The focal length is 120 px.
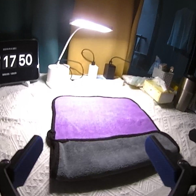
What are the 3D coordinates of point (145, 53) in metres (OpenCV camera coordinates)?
(0.970, -0.904, 2.243)

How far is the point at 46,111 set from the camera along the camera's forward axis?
0.324 metres

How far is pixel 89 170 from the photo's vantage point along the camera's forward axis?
0.180 metres

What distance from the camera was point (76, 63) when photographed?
21.90 inches

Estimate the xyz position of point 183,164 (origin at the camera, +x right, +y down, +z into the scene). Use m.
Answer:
(0.063, 0.047, 0.063)

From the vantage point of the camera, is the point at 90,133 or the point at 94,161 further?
the point at 90,133

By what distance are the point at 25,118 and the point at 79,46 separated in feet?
1.262

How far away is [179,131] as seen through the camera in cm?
34.5

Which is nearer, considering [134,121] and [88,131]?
[88,131]

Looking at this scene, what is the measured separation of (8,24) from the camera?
0.350m

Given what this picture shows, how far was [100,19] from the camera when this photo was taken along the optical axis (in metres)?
0.446

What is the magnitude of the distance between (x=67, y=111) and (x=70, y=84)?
190mm

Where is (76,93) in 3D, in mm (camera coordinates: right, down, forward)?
(-78, -16, 443)

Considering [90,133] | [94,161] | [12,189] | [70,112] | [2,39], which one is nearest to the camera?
[12,189]

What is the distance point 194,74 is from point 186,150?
1.115 meters

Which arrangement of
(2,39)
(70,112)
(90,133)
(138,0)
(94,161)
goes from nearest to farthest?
(94,161) → (90,133) → (70,112) → (2,39) → (138,0)

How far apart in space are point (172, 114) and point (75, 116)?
1.280 ft

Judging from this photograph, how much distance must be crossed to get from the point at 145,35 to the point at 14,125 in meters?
2.654

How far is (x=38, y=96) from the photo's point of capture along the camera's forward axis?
375 mm

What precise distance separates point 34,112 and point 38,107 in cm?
2.3

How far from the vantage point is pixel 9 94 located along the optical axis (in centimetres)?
34.2

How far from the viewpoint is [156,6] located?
1733mm

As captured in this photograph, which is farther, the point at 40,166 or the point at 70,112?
the point at 70,112
